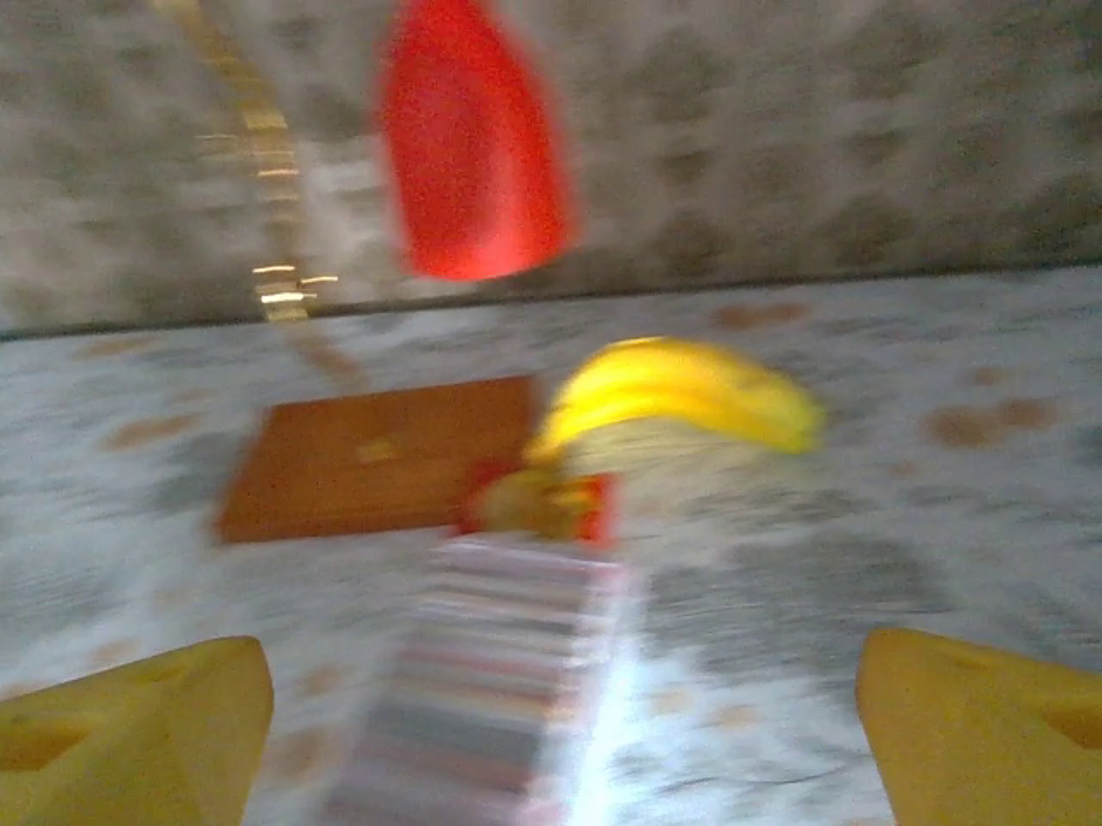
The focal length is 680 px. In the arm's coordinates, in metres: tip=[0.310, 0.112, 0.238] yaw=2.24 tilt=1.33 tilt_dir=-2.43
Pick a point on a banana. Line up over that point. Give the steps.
Banana: pixel (686, 379)
Spot straight below the gripper: below the picture
Error right in the picture ~ 0.051 m
Error up in the picture ~ 0.276 m
Picture right, in the arm's axes = (cos(yaw), sin(yaw)) = (cos(2.24), sin(2.24)) = (-0.620, 0.784)
Picture up, in the arm's axes = (-sin(yaw), cos(yaw)) = (-0.784, -0.620)
Move = error right * picture right + error up * picture up = 0.051 * (-0.620, 0.784) + 0.276 * (-0.784, -0.620) = (-0.248, -0.131) m
Target = tip + move = (0.310, 0.112) + (-0.248, -0.131) = (0.062, -0.019) m
Distance to move = sqrt((-0.248)**2 + (-0.131)**2) = 0.280 m
Lined up already (within 0.02 m)? 0.280 >= 0.02, so no
